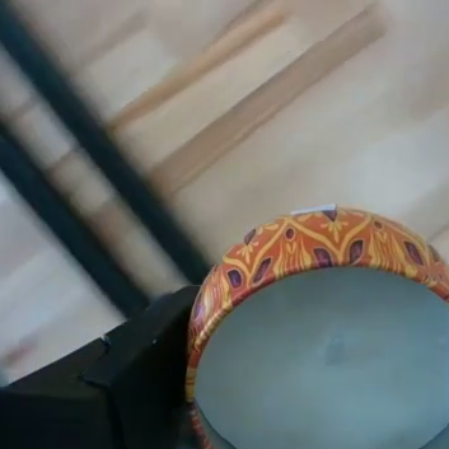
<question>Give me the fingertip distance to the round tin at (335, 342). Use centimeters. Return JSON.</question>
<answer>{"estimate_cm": 2.2}</answer>
